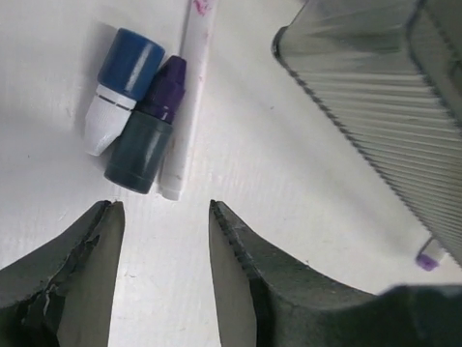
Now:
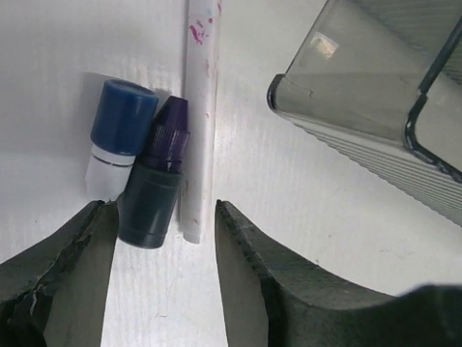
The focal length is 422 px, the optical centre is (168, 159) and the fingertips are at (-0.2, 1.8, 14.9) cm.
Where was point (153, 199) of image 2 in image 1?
[147, 143]
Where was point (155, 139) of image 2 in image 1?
[155, 90]
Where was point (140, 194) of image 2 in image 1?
[136, 137]
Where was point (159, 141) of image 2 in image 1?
[160, 92]
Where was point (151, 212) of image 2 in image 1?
[143, 156]
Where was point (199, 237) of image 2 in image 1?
[178, 193]
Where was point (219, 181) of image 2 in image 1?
[201, 146]
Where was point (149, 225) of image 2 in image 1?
[140, 168]
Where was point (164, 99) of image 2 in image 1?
[167, 56]
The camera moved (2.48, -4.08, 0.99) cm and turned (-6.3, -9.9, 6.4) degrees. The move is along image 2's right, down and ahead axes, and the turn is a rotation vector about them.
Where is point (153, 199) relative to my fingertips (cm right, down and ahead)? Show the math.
Same point in image 1: (147, 143)
Lens distortion: small
With the camera's turn undone = (147, 143) rotated by (6.3, 9.9, -6.4) degrees = (216, 94)
Parallax in y = 94 - 199 = -105 px
Pixels from centre = 94 - 159 = -65 px
Depth = (focal length * move down - pixels from centre * move ahead) / parallax = (422 * (-4.08) - (-65) * 0.99) / (-105) = (-1721.76 - (-64.35)) / (-105) = -1657.41 / (-105) = 15.8 cm
Right of the camera = (x - centre x) * depth / focal length = (153 - 168) * 15.8 / 422 = -0.6 cm
Down from the camera = (y - centre y) * depth / focal length = (199 - 159) * 15.8 / 422 = 1.5 cm
From the fingertips = (right, down, depth) - fingertips = (-0.6, 1.5, 15.8) - (-0.2, 1.8, 14.9) = (-0.4, -0.3, 0.9) cm
If I closed now, would that point be between the fingertips? maybe
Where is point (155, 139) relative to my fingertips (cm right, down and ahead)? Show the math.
Same point in image 1: (155, 90)
Lens distortion: small
With the camera's turn undone = (155, 90) rotated by (6.3, 9.9, -6.4) degrees = (218, 38)
Parallax in y = 38 - 139 = -101 px
Pixels from centre = 38 - 159 = -121 px
Depth = (focal length * move down - pixels from centre * move ahead) / parallax = (422 * (-4.08) - (-121) * 0.99) / (-101) = (-1721.76 - (-119.79)) / (-101) = -1601.97 / (-101) = 15.9 cm
Right of the camera = (x - centre x) * depth / focal length = (155 - 168) * 15.9 / 422 = -0.5 cm
Down from the camera = (y - centre y) * depth / focal length = (139 - 159) * 15.9 / 422 = -0.8 cm
From the fingertips = (right, down, depth) - fingertips = (-0.5, -0.8, 15.9) - (-0.2, 1.8, 14.9) = (-0.3, -2.6, 1.0) cm
If I closed now, would that point be between the fingertips? no
